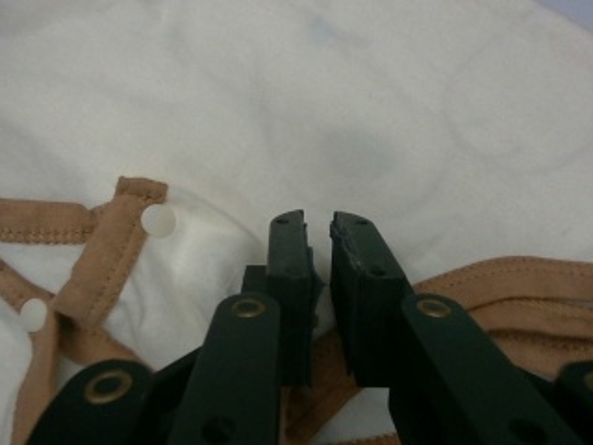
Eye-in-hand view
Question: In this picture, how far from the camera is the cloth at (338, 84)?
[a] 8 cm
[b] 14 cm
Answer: [b] 14 cm

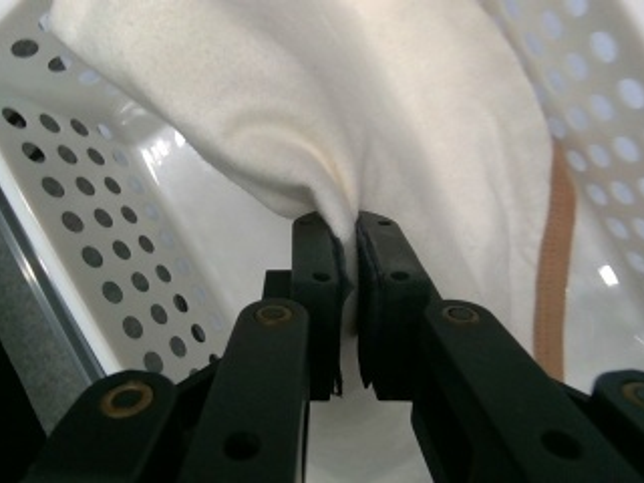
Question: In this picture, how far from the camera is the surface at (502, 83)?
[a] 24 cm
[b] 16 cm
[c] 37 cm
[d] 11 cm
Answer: [b] 16 cm

